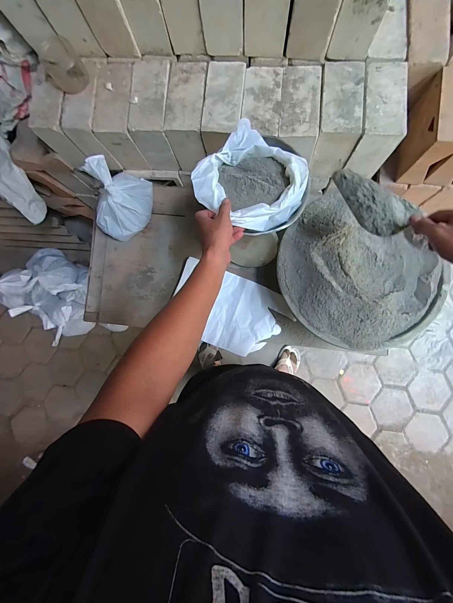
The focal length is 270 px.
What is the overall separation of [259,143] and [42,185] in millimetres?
997

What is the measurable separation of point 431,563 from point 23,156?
4.444ft

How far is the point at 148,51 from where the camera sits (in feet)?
2.411

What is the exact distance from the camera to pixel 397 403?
1435mm

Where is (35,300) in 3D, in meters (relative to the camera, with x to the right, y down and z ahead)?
(-1.060, -0.007, 1.489)

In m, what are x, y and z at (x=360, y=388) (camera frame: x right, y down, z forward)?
(0.716, 0.465, 1.429)

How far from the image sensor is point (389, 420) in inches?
56.48

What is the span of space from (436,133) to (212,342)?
0.825 meters

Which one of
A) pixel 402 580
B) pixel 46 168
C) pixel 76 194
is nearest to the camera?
pixel 402 580

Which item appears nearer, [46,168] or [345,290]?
[345,290]

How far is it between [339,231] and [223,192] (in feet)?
1.024

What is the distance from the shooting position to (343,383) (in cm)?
144.0

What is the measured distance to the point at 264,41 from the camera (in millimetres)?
685

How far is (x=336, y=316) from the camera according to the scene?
26.24 inches

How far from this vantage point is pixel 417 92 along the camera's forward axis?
2.498ft

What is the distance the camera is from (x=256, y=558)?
6.62 inches

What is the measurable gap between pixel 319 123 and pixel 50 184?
41.22 inches

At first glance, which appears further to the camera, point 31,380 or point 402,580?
point 31,380

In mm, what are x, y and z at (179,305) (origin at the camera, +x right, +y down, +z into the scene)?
(-71, 6, 405)

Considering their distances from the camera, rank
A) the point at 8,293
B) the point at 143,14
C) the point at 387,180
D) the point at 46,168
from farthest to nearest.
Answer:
the point at 8,293 > the point at 46,168 > the point at 387,180 > the point at 143,14

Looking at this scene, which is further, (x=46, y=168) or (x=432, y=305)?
(x=46, y=168)

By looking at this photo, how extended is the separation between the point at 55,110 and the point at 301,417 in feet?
3.286

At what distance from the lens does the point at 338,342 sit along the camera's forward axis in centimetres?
67.8
